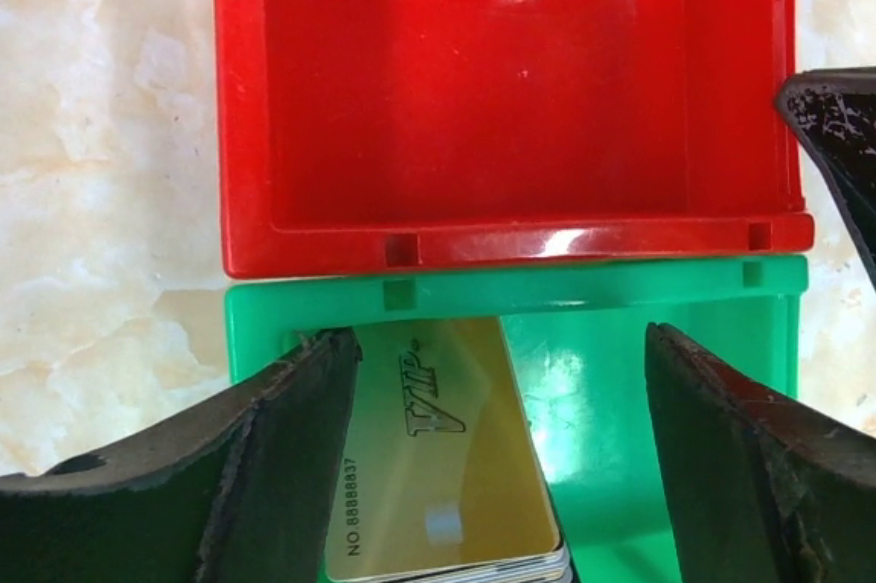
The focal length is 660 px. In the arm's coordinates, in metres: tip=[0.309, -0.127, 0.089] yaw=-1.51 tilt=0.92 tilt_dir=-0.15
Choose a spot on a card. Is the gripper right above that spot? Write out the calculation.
Card: at (441, 487)
Where the gripper would land: (471, 330)
Gap right in the picture ≈ -0.012 m
Gap up in the picture ≈ -0.033 m
Picture right, in the arm's axes = (cos(yaw), sin(yaw)) = (cos(-1.51), sin(-1.51)) = (0.061, -0.998)
Picture up, in the arm's axes = (-sin(yaw), cos(yaw)) = (0.998, 0.061)
Move = gap right × picture right + gap up × picture up = -0.012 × (0.061, -0.998) + (-0.033) × (0.998, 0.061) = (-0.034, 0.010) m
Target = tip + move = (0.309, -0.127) + (-0.034, 0.010) = (0.275, -0.117) m
Length of the move = √((-0.034)² + 0.010²) = 0.035 m
Lined up (within 0.02 m)? 0.035 ≥ 0.02, so no
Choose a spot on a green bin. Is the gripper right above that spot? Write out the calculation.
Green bin: at (588, 343)
Where the gripper would land: (471, 330)
Gap right in the picture ≈ 0.054 m
Gap up in the picture ≈ -0.010 m
Picture right, in the arm's axes = (cos(yaw), sin(yaw)) = (cos(-1.51), sin(-1.51)) = (0.061, -0.998)
Picture up, in the arm's axes = (-sin(yaw), cos(yaw)) = (0.998, 0.061)
Move = gap right × picture right + gap up × picture up = 0.054 × (0.061, -0.998) + (-0.010) × (0.998, 0.061) = (-0.007, -0.055) m
Target = tip + move = (0.309, -0.127) + (-0.007, -0.055) = (0.302, -0.182) m
Length of the move = √((-0.007)² + (-0.055)²) = 0.055 m
Lined up (within 0.02 m)? 0.055 ≥ 0.02, so no
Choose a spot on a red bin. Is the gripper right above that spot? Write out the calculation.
Red bin: at (508, 50)
Where the gripper would land: (471, 330)
Gap right in the picture ≈ 0.021 m
Gap up in the picture ≈ 0.089 m
Picture right, in the arm's axes = (cos(yaw), sin(yaw)) = (cos(-1.51), sin(-1.51)) = (0.061, -0.998)
Picture up, in the arm's axes = (-sin(yaw), cos(yaw)) = (0.998, 0.061)
Move = gap right × picture right + gap up × picture up = 0.021 × (0.061, -0.998) + 0.089 × (0.998, 0.061) = (0.090, -0.016) m
Target = tip + move = (0.309, -0.127) + (0.090, -0.016) = (0.399, -0.143) m
Length of the move = √(0.090² + (-0.016)²) = 0.091 m
Lined up (within 0.02 m)? 0.091 ≥ 0.02, so no
